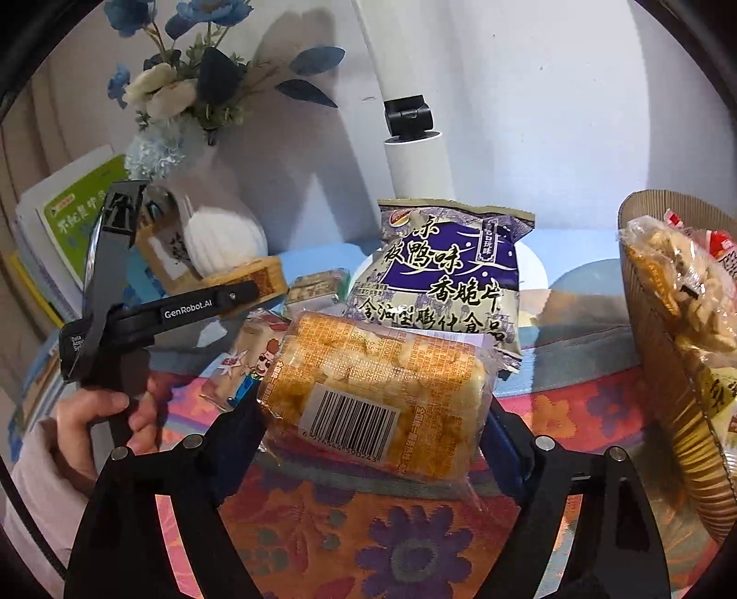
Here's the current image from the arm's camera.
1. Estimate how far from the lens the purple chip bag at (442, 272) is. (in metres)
About 0.156 metres.
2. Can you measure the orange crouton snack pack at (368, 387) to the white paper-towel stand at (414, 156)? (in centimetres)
It comes to 16.1 centimetres.
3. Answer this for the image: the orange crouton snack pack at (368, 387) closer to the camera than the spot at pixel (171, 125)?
yes
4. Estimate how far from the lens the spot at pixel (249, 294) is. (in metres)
It's 0.203 metres away.
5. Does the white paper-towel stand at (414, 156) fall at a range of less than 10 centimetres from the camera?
no
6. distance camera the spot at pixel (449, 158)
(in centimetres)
Estimated at 23.5 centimetres.
